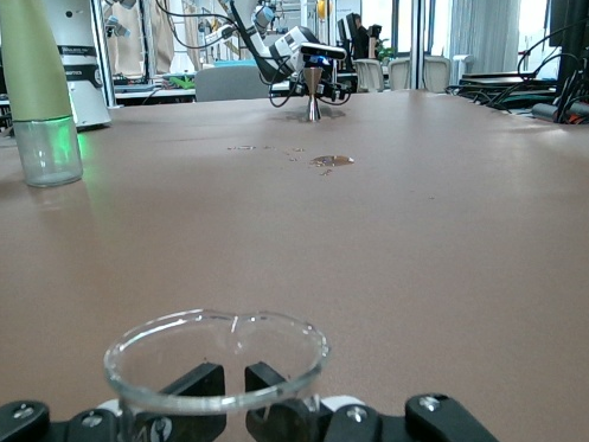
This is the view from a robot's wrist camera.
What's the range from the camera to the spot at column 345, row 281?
Around 30.4 centimeters.
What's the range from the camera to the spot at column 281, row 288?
Around 29.7 centimeters.
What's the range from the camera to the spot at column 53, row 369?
Around 22.2 centimeters.
